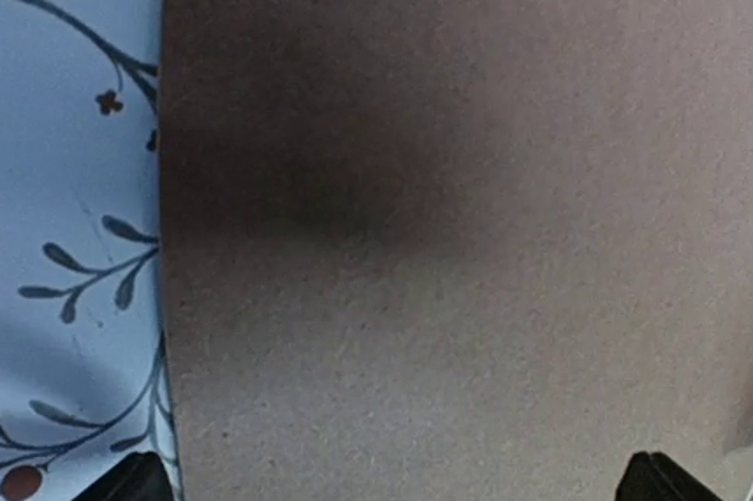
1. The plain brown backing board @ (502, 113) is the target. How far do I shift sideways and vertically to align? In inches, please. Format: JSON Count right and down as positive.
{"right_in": 0.9, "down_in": -1.9}
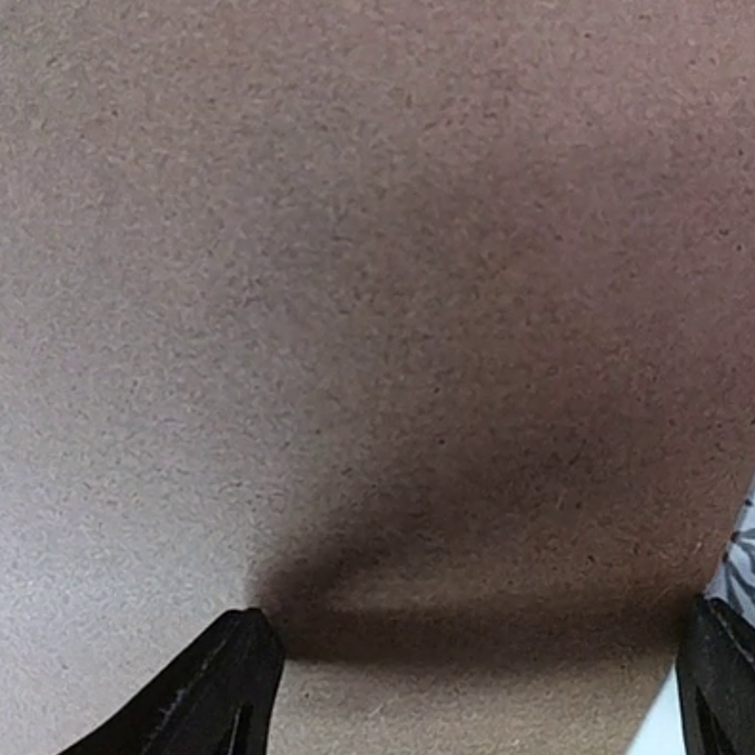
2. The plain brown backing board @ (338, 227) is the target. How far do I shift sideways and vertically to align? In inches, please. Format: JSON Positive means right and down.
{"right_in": -0.7, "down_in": -2.4}
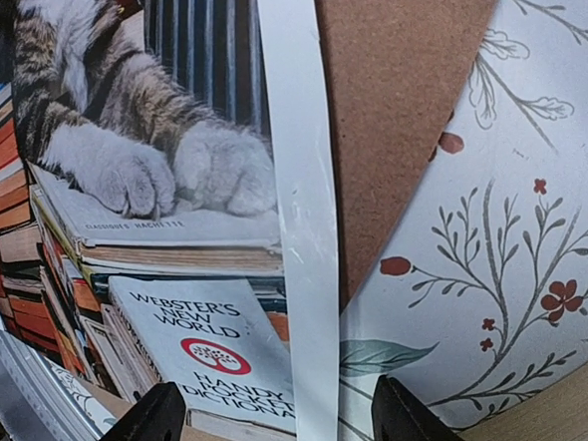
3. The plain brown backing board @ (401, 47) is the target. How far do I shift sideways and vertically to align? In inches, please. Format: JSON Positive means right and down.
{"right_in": 1.2, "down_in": -3.8}
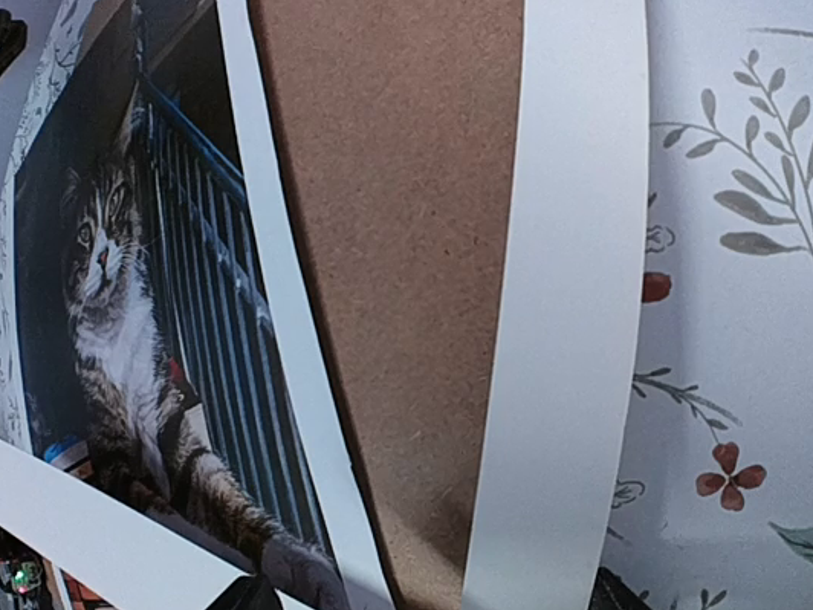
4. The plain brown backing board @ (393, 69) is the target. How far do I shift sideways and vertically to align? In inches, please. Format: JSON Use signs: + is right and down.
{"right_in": -0.3, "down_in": -3.8}
